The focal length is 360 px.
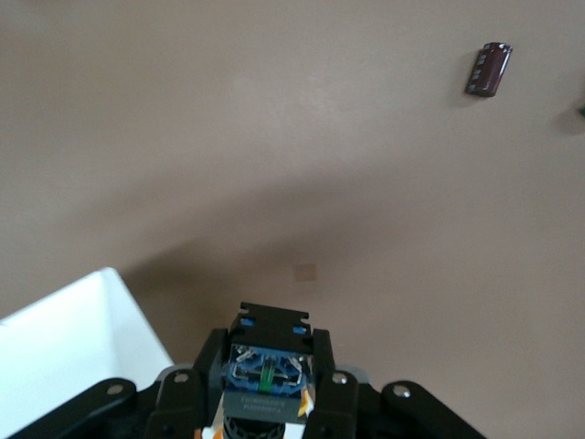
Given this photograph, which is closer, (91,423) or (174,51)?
(91,423)

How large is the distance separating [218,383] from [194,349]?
14.84 inches

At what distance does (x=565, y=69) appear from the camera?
407 millimetres

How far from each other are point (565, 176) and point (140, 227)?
536mm

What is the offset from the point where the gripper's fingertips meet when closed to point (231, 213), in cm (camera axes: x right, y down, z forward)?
(-6.9, -6.9, 28.3)

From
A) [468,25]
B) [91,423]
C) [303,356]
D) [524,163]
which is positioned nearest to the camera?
[91,423]

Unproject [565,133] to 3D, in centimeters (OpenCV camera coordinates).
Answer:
(32.6, -10.5, 42.2)

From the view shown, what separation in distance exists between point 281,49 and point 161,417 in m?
0.403

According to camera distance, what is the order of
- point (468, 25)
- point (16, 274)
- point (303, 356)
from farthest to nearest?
point (16, 274)
point (468, 25)
point (303, 356)

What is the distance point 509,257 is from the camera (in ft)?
1.487

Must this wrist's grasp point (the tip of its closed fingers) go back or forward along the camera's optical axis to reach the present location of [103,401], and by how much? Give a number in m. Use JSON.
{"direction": "back", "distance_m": 0.061}

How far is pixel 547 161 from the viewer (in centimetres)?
42.9

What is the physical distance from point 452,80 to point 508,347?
0.359 metres

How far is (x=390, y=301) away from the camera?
0.468m

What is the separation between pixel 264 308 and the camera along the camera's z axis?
167mm

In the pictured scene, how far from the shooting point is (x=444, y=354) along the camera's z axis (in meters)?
0.482

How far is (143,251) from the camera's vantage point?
45.8 centimetres

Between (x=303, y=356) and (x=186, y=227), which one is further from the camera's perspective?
(x=186, y=227)

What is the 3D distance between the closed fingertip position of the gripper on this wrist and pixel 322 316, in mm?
321

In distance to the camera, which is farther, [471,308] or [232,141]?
[471,308]

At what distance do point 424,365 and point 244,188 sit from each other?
0.343 m

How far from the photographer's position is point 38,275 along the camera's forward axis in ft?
1.530

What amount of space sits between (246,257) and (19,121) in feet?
1.059

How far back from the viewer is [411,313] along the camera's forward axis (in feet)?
1.544

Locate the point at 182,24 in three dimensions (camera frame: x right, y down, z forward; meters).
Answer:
(-0.130, -0.227, 0.404)

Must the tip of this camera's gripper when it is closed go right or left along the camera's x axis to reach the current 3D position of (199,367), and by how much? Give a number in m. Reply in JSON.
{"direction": "left", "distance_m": 0.023}

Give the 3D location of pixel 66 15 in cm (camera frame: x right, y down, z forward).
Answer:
(-26.3, -23.7, 40.4)
